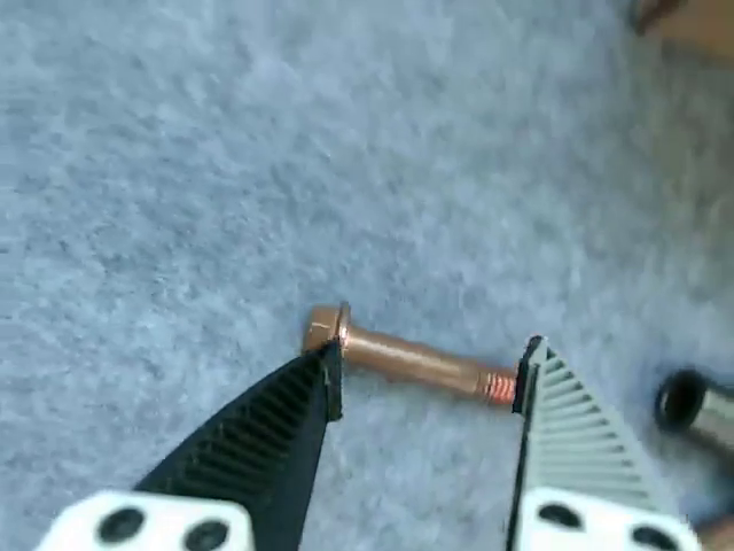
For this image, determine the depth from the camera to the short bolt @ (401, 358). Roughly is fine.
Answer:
Estimated at 0.12 m.
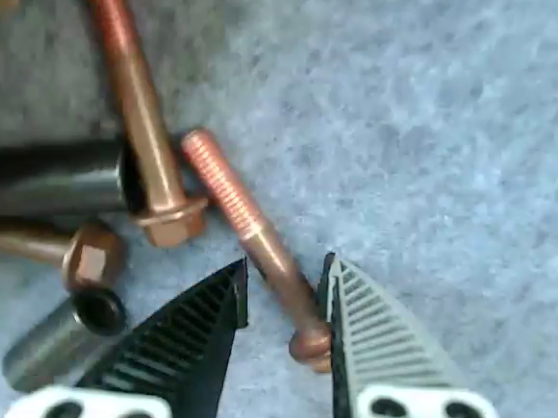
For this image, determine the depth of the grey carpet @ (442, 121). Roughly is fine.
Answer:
Estimated at 0.11 m.
